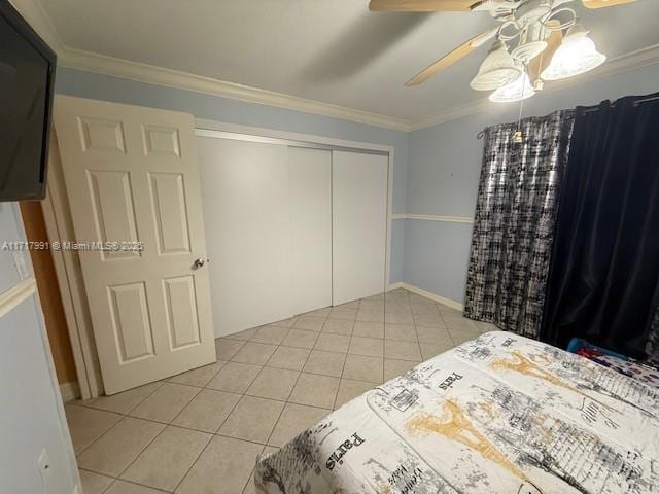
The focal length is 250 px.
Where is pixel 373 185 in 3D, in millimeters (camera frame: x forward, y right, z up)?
(3158, 543, 761)

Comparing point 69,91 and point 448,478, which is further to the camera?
point 69,91

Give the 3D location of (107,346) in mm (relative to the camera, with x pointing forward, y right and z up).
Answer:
(1680, -1465, -656)

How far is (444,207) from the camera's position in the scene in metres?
3.03

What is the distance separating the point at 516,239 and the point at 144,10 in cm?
311

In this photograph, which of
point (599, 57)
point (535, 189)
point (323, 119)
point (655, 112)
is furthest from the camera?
point (323, 119)

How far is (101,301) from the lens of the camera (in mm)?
1625

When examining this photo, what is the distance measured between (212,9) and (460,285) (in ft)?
10.4

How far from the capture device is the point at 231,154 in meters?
2.24

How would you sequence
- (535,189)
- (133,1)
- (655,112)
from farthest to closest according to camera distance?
(535,189)
(655,112)
(133,1)

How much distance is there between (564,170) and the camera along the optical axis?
6.69 feet

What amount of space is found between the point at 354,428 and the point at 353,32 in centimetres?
198

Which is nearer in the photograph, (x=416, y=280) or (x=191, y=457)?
(x=191, y=457)

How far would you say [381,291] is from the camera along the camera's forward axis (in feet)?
11.6

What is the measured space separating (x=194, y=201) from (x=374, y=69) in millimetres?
1647

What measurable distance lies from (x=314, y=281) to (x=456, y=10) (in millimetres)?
2506

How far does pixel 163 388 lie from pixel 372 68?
277 centimetres

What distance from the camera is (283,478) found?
0.88 m

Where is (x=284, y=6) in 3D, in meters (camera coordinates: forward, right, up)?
(1.32, -0.23, 1.24)

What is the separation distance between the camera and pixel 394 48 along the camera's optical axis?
1654mm

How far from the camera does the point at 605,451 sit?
76cm

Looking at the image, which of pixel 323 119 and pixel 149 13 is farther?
pixel 323 119

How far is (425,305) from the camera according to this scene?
3168mm
